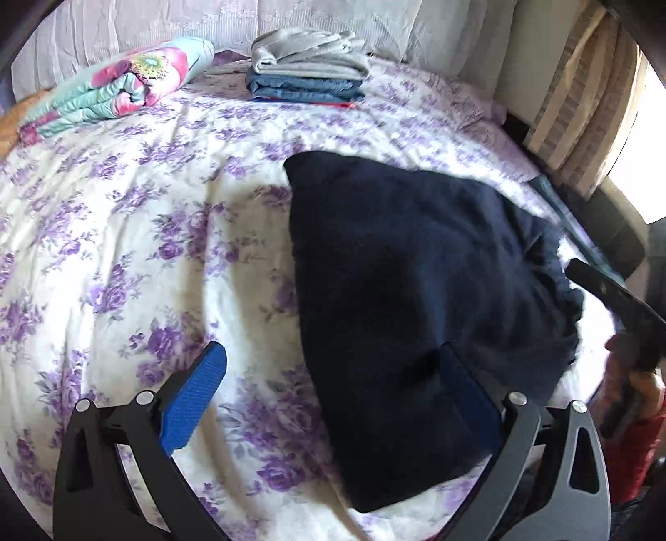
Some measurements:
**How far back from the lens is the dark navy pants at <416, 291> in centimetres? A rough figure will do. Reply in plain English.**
Somewhere near 12 centimeters.

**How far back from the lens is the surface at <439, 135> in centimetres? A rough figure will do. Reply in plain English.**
Somewhere near 50 centimeters.

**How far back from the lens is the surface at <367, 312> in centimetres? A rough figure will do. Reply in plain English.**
Somewhere near 12 centimeters.

